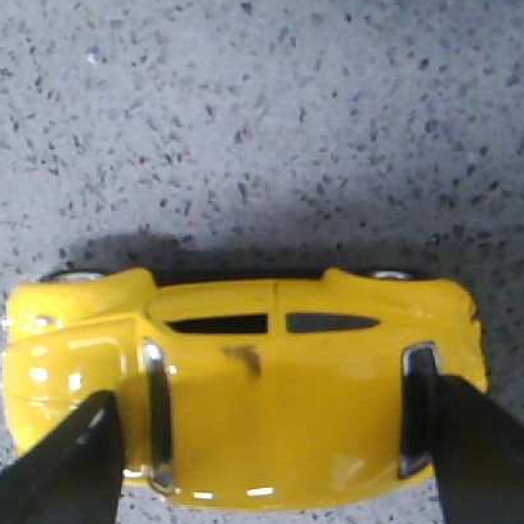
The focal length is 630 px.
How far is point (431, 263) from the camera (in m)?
0.15
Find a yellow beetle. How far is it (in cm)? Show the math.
Location: (259, 388)
Edge pixels: (244, 280), (244, 509)
Size in the image = 509 - 280 = 229 px
Actual size ~ 4.4 cm
Depth = focal length * actual size / size in the image = 630 * 4.4 / 229 = 12.1 cm
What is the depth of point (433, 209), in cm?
14.7
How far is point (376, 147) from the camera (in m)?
0.15
